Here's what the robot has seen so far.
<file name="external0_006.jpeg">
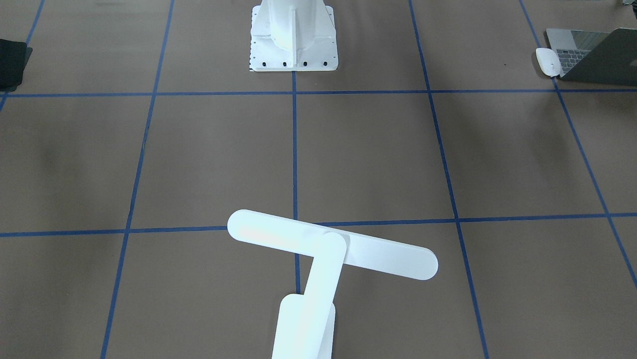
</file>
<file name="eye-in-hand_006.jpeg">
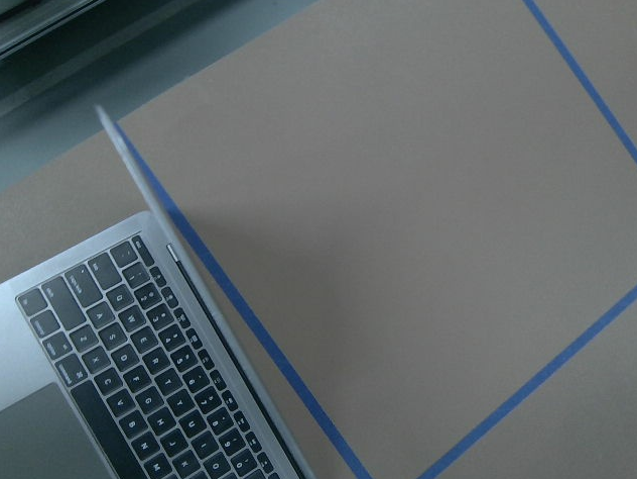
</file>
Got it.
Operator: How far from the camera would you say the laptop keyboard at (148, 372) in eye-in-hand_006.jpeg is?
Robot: 34.7 cm
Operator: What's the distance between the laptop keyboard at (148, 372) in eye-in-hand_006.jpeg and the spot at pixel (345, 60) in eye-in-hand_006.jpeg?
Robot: 31.0 cm
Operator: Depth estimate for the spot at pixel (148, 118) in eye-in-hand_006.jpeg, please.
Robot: 38.8 cm
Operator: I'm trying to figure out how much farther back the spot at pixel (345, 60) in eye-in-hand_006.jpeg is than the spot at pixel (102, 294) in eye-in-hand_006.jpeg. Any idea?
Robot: 7.3 cm
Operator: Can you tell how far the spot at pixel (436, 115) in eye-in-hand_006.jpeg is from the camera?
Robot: 43.3 cm
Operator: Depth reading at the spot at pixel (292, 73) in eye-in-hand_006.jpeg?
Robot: 41.3 cm
